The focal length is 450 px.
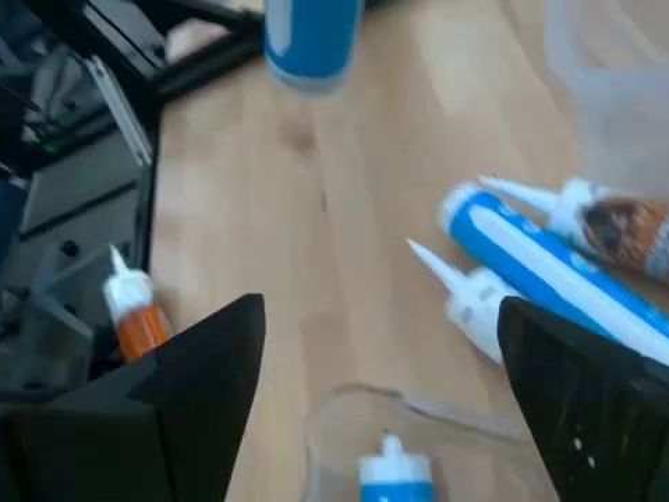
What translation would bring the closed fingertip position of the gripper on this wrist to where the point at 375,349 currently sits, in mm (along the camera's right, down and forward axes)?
(22, 63, 267)

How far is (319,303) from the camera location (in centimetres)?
42.1

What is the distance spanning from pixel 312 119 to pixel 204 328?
0.483 metres

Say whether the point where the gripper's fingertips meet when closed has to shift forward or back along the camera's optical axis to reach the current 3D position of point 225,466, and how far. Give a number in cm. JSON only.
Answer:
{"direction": "back", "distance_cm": 2.6}

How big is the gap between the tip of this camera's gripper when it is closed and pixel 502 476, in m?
0.250

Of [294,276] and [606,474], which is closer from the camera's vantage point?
[606,474]

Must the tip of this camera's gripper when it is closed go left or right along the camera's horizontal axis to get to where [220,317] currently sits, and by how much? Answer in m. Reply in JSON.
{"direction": "left", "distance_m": 0.035}

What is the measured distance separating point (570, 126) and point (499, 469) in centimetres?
28.6

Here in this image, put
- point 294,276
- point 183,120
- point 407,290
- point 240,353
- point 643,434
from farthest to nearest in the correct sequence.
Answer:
1. point 183,120
2. point 294,276
3. point 407,290
4. point 240,353
5. point 643,434

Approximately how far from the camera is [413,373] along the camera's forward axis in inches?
13.90

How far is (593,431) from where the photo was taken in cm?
7.7

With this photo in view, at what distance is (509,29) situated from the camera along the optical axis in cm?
46.7

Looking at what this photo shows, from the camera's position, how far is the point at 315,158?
507 millimetres

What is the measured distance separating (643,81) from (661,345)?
243 millimetres

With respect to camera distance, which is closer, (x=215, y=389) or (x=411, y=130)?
(x=215, y=389)

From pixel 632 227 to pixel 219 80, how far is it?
565mm

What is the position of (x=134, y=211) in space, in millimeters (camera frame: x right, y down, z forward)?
(-267, -53, 604)

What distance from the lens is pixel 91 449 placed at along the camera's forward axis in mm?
46

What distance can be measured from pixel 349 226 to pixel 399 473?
23.0 cm

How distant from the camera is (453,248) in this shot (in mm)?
386

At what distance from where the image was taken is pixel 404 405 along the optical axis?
345 millimetres

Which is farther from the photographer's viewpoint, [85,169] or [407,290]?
[85,169]

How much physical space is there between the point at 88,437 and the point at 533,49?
1.657 feet

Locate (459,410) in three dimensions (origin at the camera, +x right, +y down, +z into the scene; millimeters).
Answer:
(91, 116, 326)

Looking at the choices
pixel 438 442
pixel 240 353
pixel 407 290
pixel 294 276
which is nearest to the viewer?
pixel 240 353

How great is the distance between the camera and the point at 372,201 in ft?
1.466

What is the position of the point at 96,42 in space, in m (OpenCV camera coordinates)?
(-0.319, -0.280, 0.606)
